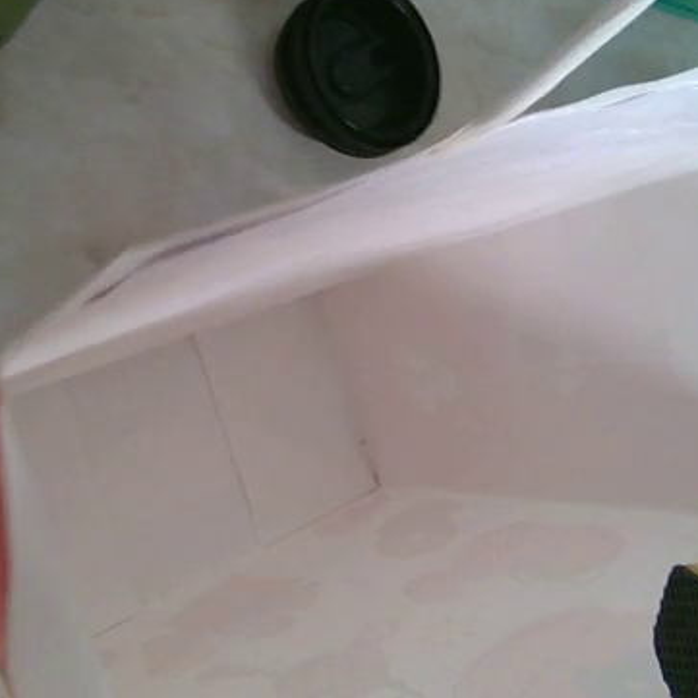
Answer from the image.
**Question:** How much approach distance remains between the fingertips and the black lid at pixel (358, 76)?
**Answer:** About 13.4 inches, forward only.

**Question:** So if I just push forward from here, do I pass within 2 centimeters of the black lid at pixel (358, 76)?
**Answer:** no

